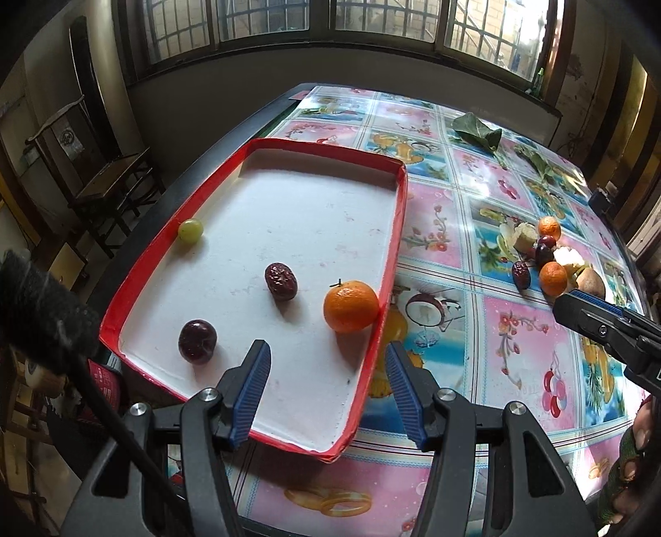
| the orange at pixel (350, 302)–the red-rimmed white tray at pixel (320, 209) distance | 5.1 in |
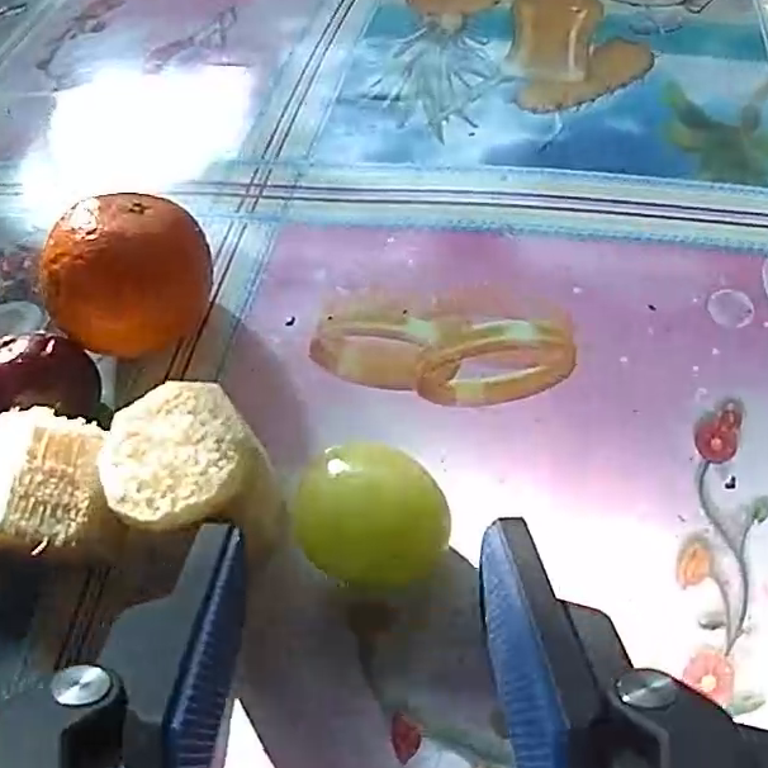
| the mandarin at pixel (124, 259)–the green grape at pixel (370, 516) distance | 2.8 in |
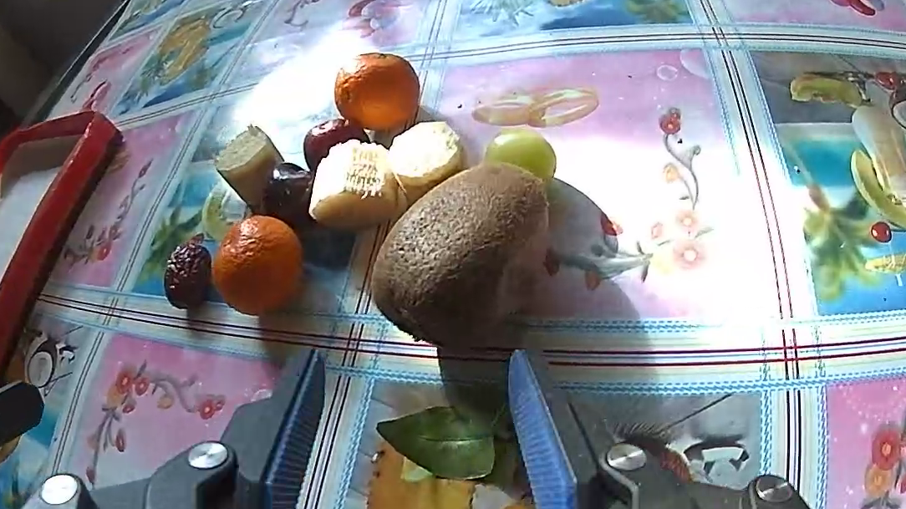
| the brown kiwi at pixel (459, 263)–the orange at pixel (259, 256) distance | 3.0 in |
